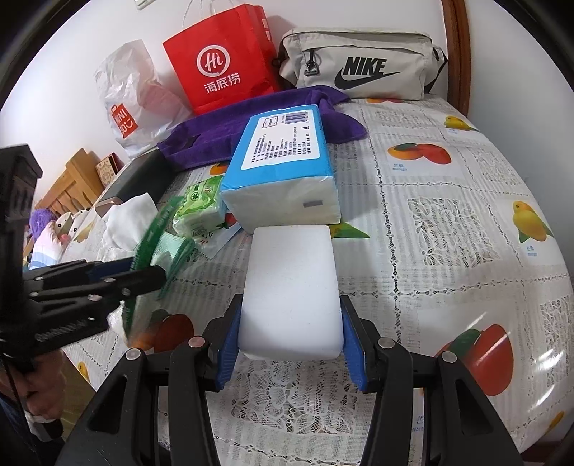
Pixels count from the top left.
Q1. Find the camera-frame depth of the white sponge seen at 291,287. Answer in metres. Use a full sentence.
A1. Measured from the camera, the white sponge seen at 291,287 is 0.112 m away.

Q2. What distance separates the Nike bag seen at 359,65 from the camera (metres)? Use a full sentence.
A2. The distance from the camera to the Nike bag seen at 359,65 is 0.319 m.

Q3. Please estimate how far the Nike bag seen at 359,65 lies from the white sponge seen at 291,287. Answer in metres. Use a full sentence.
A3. distance from the Nike bag seen at 359,65 to the white sponge seen at 291,287 is roughly 0.453 m

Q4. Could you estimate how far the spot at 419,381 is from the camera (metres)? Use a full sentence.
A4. The z-distance from the camera to the spot at 419,381 is 0.060 m.

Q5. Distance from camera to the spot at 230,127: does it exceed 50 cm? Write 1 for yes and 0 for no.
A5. 0

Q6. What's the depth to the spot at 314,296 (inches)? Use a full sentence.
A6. Relative to the camera, the spot at 314,296 sits at a depth of 4.2 in.

